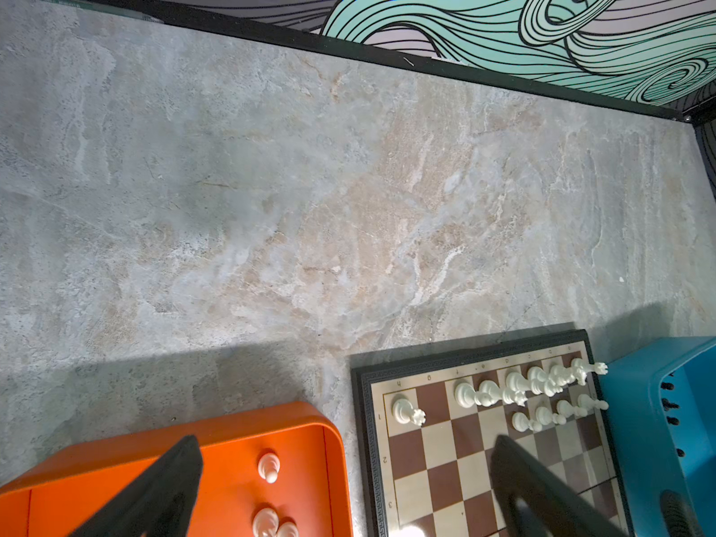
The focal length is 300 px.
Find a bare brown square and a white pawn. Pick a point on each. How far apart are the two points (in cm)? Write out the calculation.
Bare brown square: at (407, 444), depth ≈ 25.1 cm
White pawn: at (403, 411), depth ≈ 24.3 cm
Gap in the image plane ≈ 2.9 cm
Depth gap = 25.1 − 24.3 = 0.8 cm
Total distance = √(gap in the image plane² + depth gap²) = √(2.9² + 0.8²) = 3.0 cm
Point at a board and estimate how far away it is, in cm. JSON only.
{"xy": [428, 470], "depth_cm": 25.2}
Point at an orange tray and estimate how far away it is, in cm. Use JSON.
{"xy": [52, 498], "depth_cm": 18.4}
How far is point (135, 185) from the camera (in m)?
0.233
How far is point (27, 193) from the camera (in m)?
0.210
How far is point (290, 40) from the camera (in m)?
0.314
